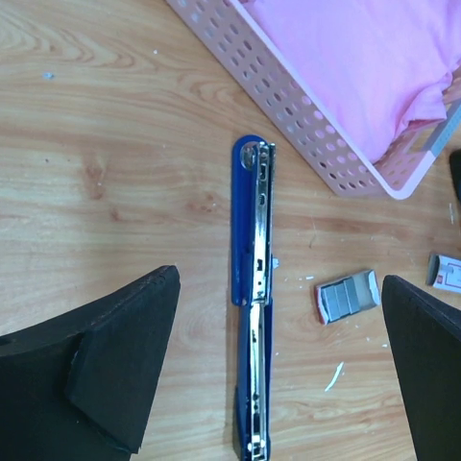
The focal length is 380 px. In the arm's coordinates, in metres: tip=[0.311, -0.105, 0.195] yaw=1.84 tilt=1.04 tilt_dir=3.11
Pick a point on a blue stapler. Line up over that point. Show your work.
Blue stapler: at (252, 153)
Going straight down, the gripper lands at: (180, 272)
Offset right in the picture: about 0.055 m
Offset up in the picture: about 0.107 m
Picture right, in the arm's axes = (cos(yaw), sin(yaw)) = (cos(1.84), sin(1.84)) = (-0.266, 0.964)
Picture up, in the arm's axes = (-sin(yaw), cos(yaw)) = (-0.964, -0.266)
Move = offset right * picture right + offset up * picture up = 0.055 * (-0.266, 0.964) + 0.107 * (-0.964, -0.266) = (-0.118, 0.025) m
New position = tip + move = (0.311, -0.105) + (-0.118, 0.025) = (0.193, -0.080) m
Distance to move = sqrt((-0.118)^2 + 0.025^2) = 0.121 m
Lined up to begin with (within 0.02 m)? 0.121 >= 0.02, so no
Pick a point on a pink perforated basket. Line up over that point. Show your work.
Pink perforated basket: at (222, 23)
Going straight down, the gripper lands at: (180, 272)
Offset right in the picture: about 0.010 m
Offset up in the picture: about 0.190 m
Picture right, in the arm's axes = (cos(yaw), sin(yaw)) = (cos(1.84), sin(1.84)) = (-0.266, 0.964)
Picture up, in the arm's axes = (-sin(yaw), cos(yaw)) = (-0.964, -0.266)
Move = offset right * picture right + offset up * picture up = 0.010 * (-0.266, 0.964) + 0.190 * (-0.964, -0.266) = (-0.186, -0.041) m
New position = tip + move = (0.311, -0.105) + (-0.186, -0.041) = (0.125, -0.146) m
Distance to move = sqrt((-0.186)^2 + (-0.041)^2) = 0.190 m
Lined up to begin with (within 0.02 m)? 0.190 >= 0.02, so no
